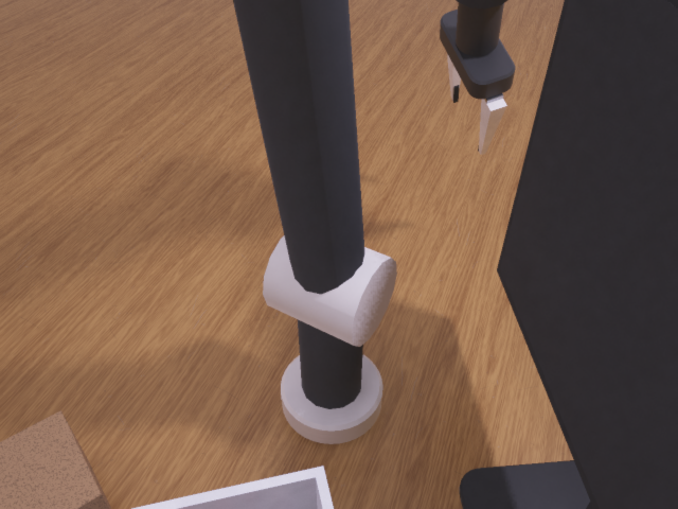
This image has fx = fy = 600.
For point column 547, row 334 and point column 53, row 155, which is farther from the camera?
point column 53, row 155
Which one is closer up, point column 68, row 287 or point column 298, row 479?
point column 298, row 479
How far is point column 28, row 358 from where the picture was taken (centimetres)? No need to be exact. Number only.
76
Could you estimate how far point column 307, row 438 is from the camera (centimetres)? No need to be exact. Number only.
67
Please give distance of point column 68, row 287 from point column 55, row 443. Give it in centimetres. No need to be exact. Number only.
33
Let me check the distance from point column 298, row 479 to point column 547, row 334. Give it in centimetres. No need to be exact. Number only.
29
